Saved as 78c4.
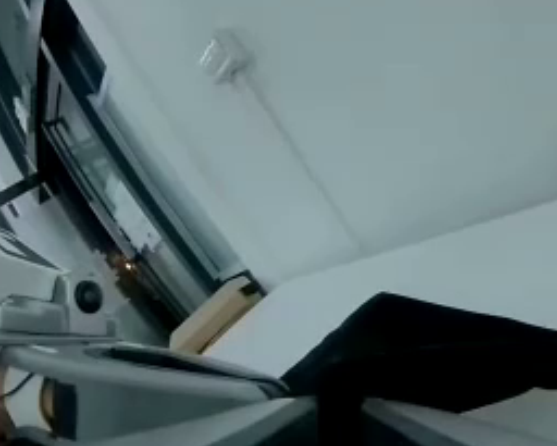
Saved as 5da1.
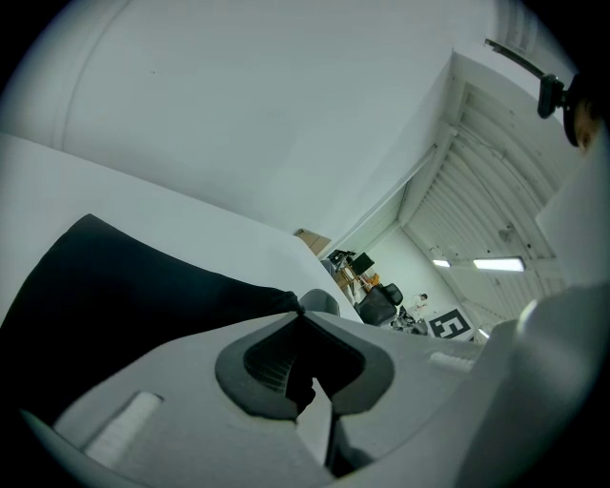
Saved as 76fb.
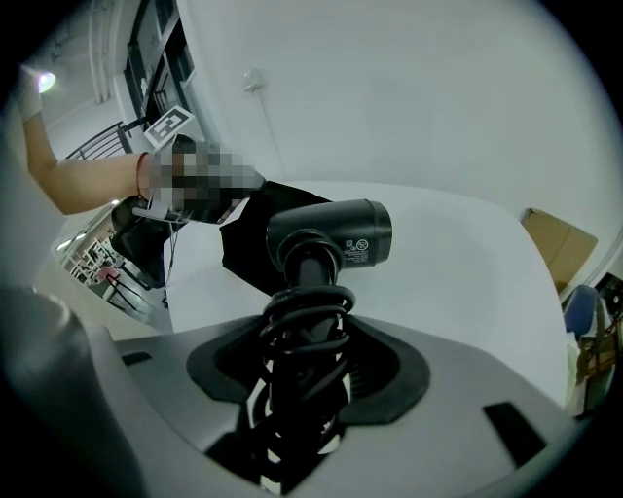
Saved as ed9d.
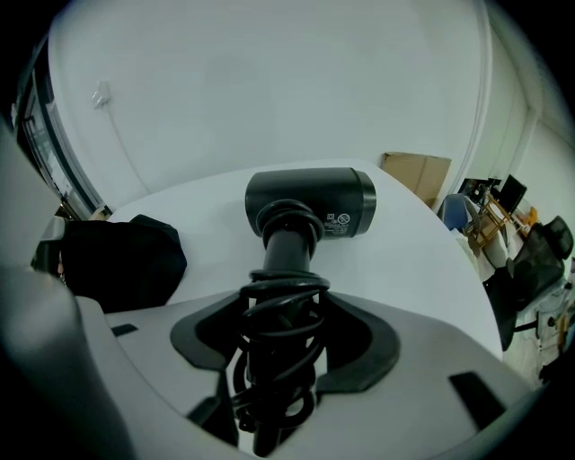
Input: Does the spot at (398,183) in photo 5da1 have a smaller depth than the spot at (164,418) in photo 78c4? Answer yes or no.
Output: No
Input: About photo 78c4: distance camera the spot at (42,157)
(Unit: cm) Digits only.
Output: 298
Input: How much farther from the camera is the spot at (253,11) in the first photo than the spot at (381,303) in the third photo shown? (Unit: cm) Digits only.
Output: 41
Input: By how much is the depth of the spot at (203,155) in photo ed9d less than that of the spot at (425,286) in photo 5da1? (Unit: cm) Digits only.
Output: 318
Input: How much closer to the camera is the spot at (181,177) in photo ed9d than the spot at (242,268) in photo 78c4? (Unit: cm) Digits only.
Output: 133
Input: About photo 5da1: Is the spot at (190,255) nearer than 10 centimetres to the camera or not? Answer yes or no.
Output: No
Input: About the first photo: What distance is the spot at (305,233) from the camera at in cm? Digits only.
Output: 78
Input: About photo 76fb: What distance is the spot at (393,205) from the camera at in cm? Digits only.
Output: 31
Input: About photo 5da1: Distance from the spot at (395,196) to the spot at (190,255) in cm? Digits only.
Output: 308
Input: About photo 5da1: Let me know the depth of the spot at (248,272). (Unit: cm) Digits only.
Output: 29
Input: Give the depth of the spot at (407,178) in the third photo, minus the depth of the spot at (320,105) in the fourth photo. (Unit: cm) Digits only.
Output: 9
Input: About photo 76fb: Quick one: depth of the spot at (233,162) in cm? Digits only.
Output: 15
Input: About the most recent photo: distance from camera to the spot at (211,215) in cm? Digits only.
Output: 24
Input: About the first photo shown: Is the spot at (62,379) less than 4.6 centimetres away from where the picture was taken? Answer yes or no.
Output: No
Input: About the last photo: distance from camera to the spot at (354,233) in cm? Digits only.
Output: 13
